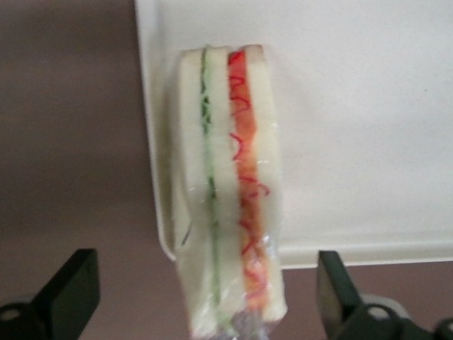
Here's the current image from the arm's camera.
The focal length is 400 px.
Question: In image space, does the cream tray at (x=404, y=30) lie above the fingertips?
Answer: yes

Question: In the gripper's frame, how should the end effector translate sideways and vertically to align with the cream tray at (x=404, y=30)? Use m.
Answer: 0.11 m to the right and 0.10 m up

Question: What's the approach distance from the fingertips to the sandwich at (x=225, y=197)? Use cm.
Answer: 4 cm

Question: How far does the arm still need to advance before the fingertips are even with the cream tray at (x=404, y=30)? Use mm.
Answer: 94 mm

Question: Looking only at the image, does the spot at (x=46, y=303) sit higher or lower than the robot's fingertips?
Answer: lower

